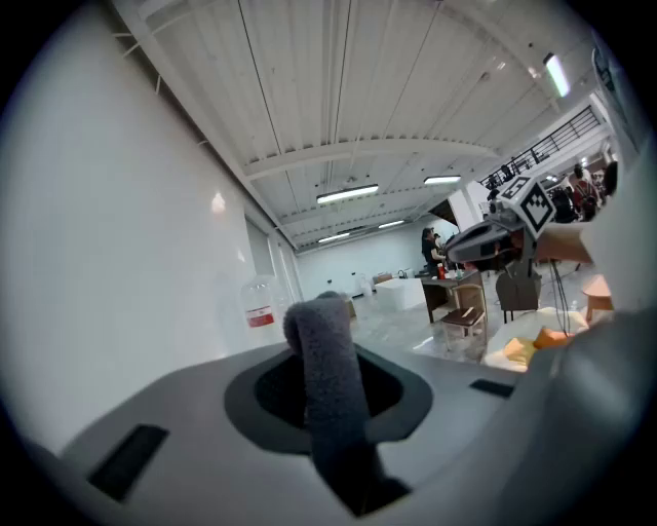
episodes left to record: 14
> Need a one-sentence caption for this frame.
A fisheye wrist-camera view of a gripper in a large white room with furniture and people in the background.
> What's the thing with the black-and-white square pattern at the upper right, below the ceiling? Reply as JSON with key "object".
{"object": "fiducial marker"}
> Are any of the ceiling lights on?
Yes, several ceiling lights are lit.
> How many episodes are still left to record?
There are 14 episodes left to record.
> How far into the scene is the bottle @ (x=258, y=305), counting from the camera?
2.6 feet
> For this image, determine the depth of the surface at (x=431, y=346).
5.1 feet
